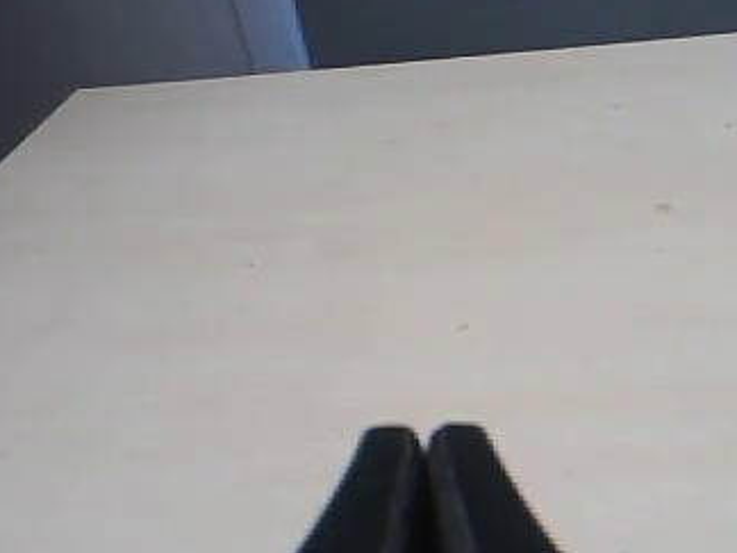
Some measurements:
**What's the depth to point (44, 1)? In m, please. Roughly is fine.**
about 1.06 m

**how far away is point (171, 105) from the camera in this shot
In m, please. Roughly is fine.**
about 0.74 m

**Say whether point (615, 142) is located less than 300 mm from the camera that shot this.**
nope

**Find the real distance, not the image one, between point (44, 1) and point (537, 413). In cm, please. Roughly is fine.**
about 80 cm

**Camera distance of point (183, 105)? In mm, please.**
about 736 mm

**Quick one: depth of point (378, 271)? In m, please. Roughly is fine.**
about 0.52 m

